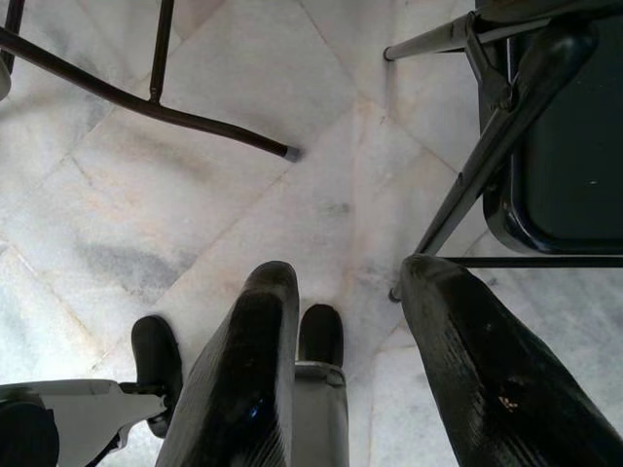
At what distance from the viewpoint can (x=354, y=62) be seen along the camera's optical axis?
703 mm

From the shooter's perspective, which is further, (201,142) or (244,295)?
(201,142)

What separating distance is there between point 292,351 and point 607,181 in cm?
28.6

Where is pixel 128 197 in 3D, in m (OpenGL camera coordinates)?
(-0.327, 0.061, -0.702)

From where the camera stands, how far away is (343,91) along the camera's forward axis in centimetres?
69.8

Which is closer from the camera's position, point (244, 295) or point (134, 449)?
point (244, 295)

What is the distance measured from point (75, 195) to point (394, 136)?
58.2 cm

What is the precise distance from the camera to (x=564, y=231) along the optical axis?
26.9 cm

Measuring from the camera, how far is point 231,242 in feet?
2.224

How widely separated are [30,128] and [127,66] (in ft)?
0.710

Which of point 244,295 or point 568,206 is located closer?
point 244,295

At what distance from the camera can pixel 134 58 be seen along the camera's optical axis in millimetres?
737

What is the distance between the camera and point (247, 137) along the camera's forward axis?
619mm

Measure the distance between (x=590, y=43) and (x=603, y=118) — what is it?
4.69 inches

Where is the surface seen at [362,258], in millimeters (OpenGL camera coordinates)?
(85, -46, -662)

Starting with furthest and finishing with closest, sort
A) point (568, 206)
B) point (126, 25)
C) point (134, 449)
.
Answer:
point (126, 25)
point (134, 449)
point (568, 206)

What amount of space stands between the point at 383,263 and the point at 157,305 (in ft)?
1.282

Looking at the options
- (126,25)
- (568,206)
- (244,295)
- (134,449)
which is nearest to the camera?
(244,295)

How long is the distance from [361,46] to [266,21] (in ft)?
0.600

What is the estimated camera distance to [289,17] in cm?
72.2

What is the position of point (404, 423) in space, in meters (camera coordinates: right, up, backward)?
(0.149, -0.310, -0.632)

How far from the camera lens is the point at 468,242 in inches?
25.85

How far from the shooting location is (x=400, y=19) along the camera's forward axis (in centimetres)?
70.6
